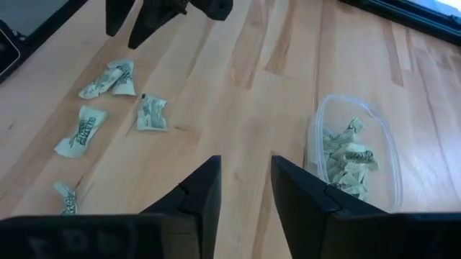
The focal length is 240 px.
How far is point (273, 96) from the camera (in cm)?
33.3
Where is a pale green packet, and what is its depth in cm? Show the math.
Position in the image: (70, 147)
Edges: (65, 156), (96, 109)
Span in the image = sqrt((96 - 65)^2 + (156 - 109)^2) = 56 px
Actual span ≈ 5.8 cm
Depth = focal length * actual span / span in the image = 240 * 5.8 / 56 = 24.9 cm
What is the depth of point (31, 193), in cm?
21.4
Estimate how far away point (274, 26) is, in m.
0.410
